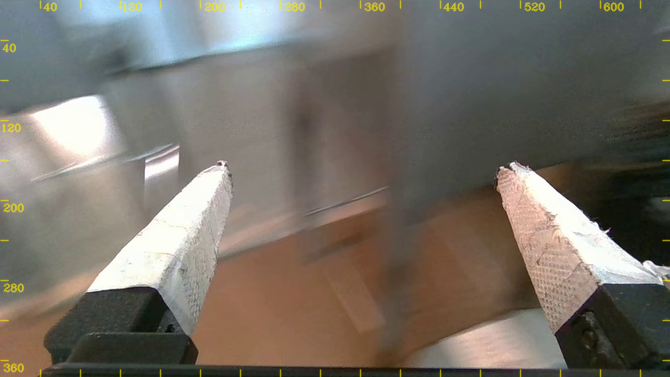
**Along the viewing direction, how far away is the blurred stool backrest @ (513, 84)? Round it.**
0.32 m from the camera.

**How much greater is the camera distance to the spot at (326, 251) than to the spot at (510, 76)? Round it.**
That's about 0.71 m.

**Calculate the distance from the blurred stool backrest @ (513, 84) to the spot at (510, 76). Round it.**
Straight line: 0.01 m.

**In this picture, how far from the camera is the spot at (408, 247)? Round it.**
0.42 m or so.

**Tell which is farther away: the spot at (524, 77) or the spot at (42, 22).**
I'd go with the spot at (42, 22).

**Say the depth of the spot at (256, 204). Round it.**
Maybe 1.17 m.

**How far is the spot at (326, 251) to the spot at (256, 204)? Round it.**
Close to 0.32 m.

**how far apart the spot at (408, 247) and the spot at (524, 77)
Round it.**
Around 0.22 m, point to point.

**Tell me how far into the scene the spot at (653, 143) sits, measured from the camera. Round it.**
Close to 0.87 m.

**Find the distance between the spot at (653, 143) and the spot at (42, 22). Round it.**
Best guess: 1.32 m.

